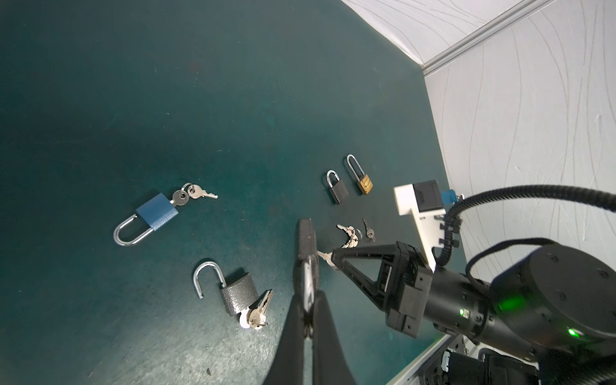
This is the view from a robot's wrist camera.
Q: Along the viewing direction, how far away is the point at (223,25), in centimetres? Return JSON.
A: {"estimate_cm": 29.3}
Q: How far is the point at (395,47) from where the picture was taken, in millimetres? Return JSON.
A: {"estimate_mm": 648}
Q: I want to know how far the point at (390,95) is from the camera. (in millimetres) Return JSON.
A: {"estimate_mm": 561}
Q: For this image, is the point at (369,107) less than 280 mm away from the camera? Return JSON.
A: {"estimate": false}
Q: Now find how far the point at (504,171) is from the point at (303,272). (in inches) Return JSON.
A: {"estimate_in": 30.7}
